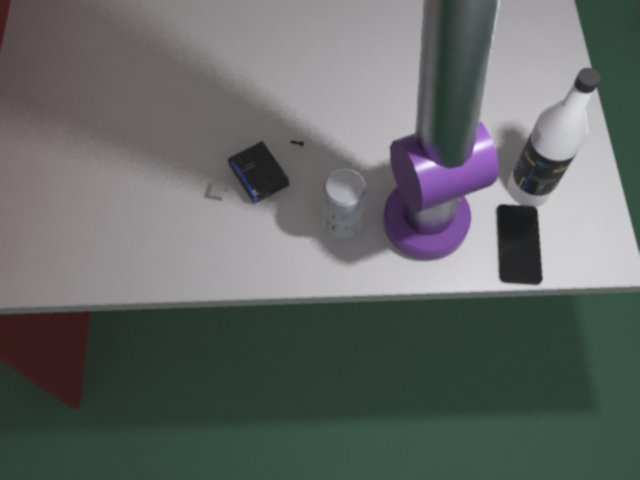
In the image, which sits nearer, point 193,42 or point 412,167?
point 412,167

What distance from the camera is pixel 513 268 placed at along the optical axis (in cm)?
114.0

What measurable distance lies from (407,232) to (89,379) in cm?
102.1

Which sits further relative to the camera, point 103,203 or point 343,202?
point 103,203

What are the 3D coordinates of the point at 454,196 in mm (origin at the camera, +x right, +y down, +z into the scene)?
(191, -62, 996)

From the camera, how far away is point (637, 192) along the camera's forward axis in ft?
6.539

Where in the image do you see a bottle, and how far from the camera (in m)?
(553, 143), 1.032 m

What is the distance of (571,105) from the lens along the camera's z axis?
38.68 inches

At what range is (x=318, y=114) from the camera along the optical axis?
1282 mm

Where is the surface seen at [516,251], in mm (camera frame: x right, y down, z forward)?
(324, 19, 1153)

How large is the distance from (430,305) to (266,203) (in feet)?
2.577

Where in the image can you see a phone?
(519, 244)

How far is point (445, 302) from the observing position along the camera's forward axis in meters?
1.850

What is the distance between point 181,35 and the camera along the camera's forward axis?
1.364 metres

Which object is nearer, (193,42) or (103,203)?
(103,203)

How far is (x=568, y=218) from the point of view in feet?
3.901

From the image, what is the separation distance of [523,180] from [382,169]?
240 millimetres

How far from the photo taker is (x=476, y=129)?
3.050ft

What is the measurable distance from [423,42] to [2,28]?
3.046ft
